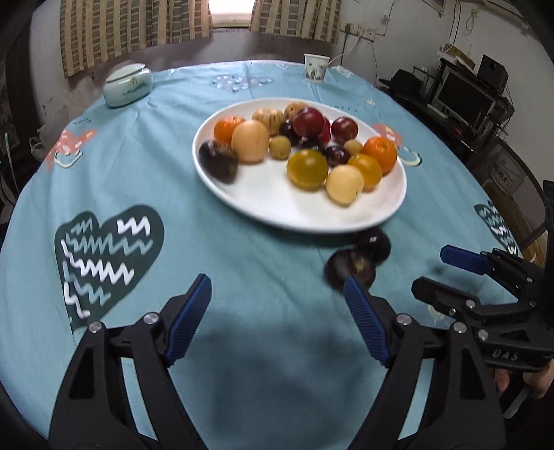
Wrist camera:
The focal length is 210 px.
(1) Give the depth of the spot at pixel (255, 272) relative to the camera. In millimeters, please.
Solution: It's 165 millimeters away.
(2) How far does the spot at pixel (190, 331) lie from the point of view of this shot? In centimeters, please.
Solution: About 8.1 centimeters from the camera.
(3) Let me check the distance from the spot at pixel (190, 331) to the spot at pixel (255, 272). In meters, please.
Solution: ~0.087 meters
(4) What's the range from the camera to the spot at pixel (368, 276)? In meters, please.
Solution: Roughly 0.152 meters from the viewpoint.
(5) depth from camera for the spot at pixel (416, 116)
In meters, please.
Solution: The spot at pixel (416, 116) sits about 0.915 meters away.
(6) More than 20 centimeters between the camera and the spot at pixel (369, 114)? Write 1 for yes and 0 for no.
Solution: 1
